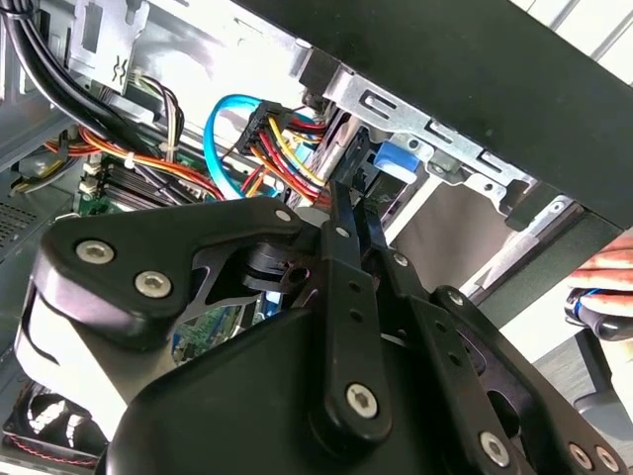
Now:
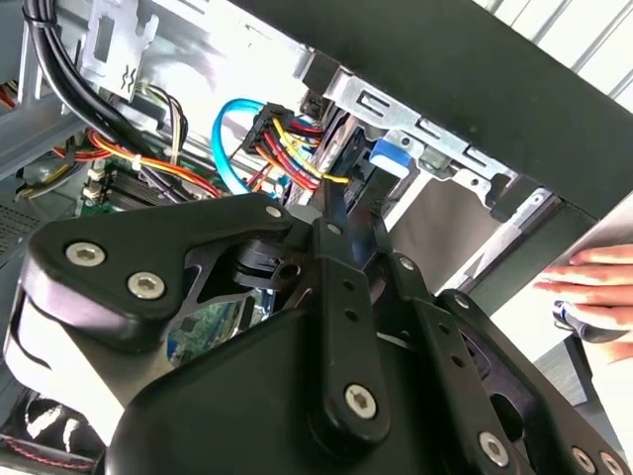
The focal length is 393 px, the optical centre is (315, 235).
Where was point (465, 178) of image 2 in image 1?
[478, 183]
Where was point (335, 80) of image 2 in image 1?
[336, 79]
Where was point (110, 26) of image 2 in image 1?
[98, 14]
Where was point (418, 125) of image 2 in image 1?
[428, 127]
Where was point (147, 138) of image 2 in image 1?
[144, 130]
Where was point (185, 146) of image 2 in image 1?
[182, 139]
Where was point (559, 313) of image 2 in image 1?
[571, 309]
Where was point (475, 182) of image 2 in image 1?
[489, 187]
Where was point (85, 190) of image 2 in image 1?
[81, 185]
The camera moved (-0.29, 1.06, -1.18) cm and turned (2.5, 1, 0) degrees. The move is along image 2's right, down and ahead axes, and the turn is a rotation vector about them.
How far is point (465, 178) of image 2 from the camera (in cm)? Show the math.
Same point in image 1: (478, 183)
Lens distortion: small
Corrected for the turn = (478, 183) rotated by (-2.5, -1, 0) degrees = (469, 201)
Parallax in y = 201 − 178 = 23 px
Pixels from centre = 201 − 235 = -34 px
Depth = (focal length × move down − pixels from centre × move ahead) / parallax = (393 × 1.06 − (-34) × (-1.18)) / 23 = (416.58 − 40.12) / 23 = 376.46 / 23 = 16.4 cm
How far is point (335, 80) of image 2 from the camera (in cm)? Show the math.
Same point in image 1: (336, 79)
Lens distortion: small
Corrected for the turn = (336, 79) rotated by (-2.5, -1, 0) degrees = (329, 99)
Parallax in y = 99 − 80 = 19 px
Pixels from centre = 99 − 235 = -136 px
Depth = (focal length × move down − pixels from centre × move ahead) / parallax = (393 × 1.06 − (-136) × (-1.18)) / 19 = (416.58 − 160.48) / 19 = 256.1 / 19 = 13.5 cm
